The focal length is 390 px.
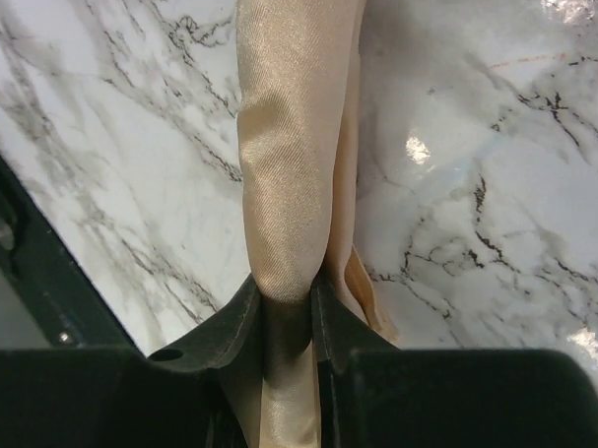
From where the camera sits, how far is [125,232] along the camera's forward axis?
23.4 centimetres

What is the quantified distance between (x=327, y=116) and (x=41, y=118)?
22.9cm

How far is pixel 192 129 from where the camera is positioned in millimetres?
176

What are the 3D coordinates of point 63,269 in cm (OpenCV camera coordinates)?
(-18.2, 3.5, 30.0)

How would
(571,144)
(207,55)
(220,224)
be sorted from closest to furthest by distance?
(571,144) → (207,55) → (220,224)

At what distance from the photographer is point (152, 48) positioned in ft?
0.571

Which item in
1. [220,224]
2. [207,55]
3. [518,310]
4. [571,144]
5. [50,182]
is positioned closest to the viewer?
[571,144]

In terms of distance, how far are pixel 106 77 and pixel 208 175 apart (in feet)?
0.261

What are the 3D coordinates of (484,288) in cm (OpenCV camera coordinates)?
(6.0, 2.1, 12.4)

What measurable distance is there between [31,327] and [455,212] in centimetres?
42.0

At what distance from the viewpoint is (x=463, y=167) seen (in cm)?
11.6

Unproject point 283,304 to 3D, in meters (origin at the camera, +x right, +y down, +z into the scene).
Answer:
(-0.005, 0.024, 0.117)

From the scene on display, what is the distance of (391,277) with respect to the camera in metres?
0.142

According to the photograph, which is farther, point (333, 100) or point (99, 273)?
point (99, 273)

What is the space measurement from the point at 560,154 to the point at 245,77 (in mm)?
86

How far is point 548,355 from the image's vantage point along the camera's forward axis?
0.033m

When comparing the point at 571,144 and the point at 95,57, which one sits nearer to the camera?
the point at 571,144

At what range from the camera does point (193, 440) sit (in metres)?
0.054

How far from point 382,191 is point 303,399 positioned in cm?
7.4

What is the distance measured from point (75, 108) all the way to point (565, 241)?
246 mm

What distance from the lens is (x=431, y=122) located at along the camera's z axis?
4.63 inches

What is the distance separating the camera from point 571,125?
0.323ft

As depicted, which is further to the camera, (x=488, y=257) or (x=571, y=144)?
(x=488, y=257)
